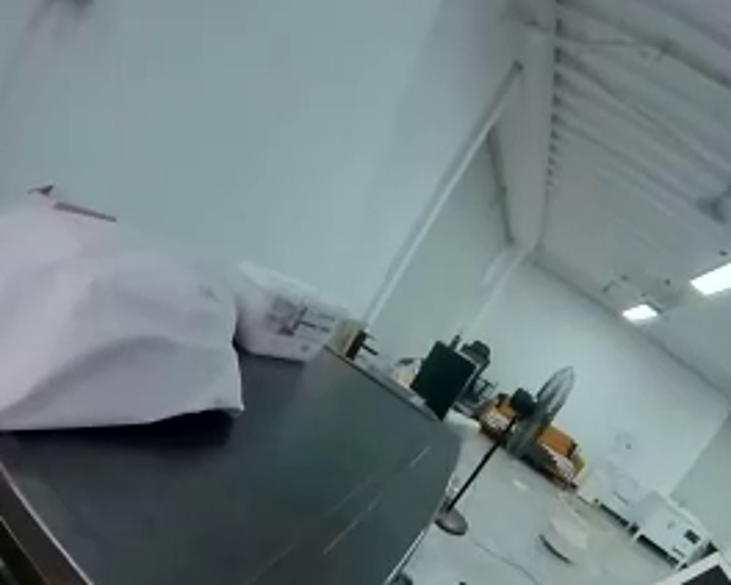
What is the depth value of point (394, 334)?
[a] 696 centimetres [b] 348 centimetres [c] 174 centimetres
b
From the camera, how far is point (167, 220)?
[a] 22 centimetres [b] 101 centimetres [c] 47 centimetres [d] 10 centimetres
b
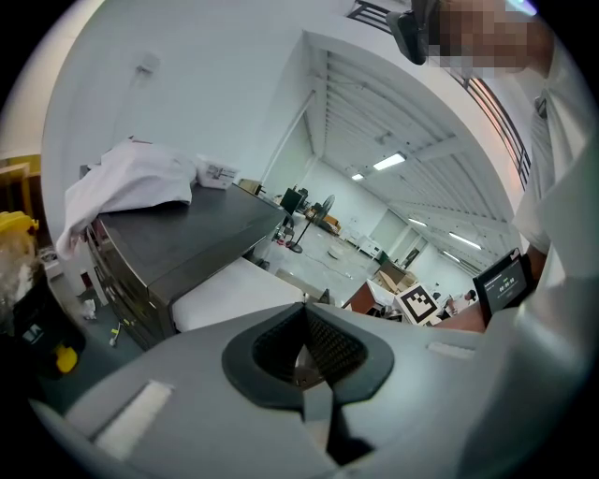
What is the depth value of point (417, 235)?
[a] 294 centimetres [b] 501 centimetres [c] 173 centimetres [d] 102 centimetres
b
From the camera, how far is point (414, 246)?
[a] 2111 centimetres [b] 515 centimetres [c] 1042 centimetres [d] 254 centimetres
b
